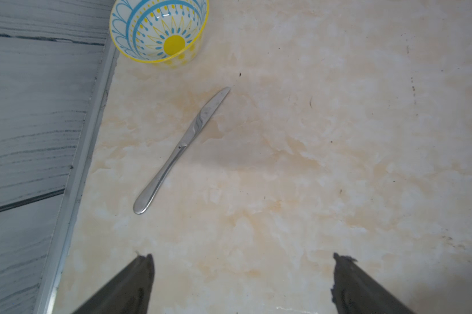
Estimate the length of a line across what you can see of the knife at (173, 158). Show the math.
Physical size: about 17.7 cm
Edge pixels: (135, 213), (221, 90)
Size in pixels = sqrt((221 - 135)^2 + (213 - 90)^2) = 150 px
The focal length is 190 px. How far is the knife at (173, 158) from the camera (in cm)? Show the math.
Depth = focal length * physical size / size in pixels = 190 * 17.7 / 150 = 22.4 cm
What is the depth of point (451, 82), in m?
0.231
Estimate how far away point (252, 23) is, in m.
0.270
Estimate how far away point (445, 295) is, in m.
0.188
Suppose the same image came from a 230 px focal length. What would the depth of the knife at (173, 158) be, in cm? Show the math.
Depth = focal length * physical size / size in pixels = 230 * 17.7 / 150 = 27.1 cm
